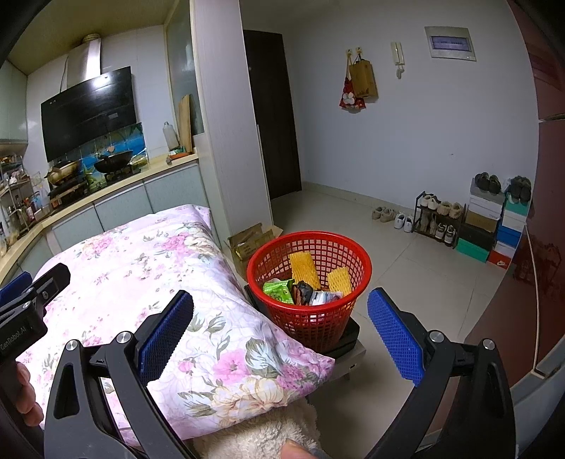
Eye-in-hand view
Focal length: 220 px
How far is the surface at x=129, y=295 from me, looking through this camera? 29.7 centimetres
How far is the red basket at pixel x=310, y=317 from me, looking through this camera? 29.0 centimetres
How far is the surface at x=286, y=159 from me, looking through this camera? 245.8 centimetres
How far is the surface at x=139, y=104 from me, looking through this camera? 127.3 centimetres
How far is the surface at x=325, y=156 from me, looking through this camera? 226.3 centimetres
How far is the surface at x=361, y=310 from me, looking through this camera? 100.3 centimetres
